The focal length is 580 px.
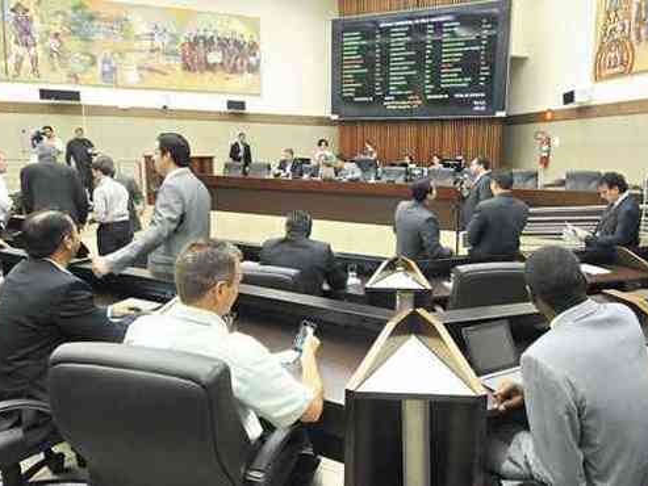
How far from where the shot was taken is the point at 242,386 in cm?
161

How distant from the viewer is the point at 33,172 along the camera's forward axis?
5189mm

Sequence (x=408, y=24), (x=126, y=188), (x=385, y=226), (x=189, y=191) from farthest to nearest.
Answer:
1. (x=408, y=24)
2. (x=385, y=226)
3. (x=126, y=188)
4. (x=189, y=191)

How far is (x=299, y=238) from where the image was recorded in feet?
11.2

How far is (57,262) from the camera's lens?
2.26m

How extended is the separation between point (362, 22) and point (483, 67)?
2.94 metres

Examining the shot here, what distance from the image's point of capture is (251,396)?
1.61 m

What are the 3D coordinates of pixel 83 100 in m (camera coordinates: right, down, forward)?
(-4.58, -2.73, 11.44)

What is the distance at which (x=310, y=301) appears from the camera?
7.80 feet

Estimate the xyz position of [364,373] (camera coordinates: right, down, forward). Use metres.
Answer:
(0.11, 0.33, 1.47)

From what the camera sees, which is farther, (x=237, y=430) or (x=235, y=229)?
(x=235, y=229)

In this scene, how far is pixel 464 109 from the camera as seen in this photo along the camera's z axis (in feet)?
37.9

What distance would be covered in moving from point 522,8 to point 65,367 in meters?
11.7

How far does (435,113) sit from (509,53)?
1.87 meters

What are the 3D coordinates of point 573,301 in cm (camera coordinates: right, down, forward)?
(69, 16, 155)

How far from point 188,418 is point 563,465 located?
92 centimetres

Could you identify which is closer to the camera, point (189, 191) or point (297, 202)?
point (189, 191)

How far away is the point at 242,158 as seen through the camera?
1273 centimetres

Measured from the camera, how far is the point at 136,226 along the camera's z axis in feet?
19.1

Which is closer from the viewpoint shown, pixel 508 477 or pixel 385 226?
pixel 508 477

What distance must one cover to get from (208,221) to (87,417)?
6.51 ft

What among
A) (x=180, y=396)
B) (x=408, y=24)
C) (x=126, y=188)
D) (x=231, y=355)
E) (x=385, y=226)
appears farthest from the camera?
(x=408, y=24)

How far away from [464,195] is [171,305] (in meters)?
6.08
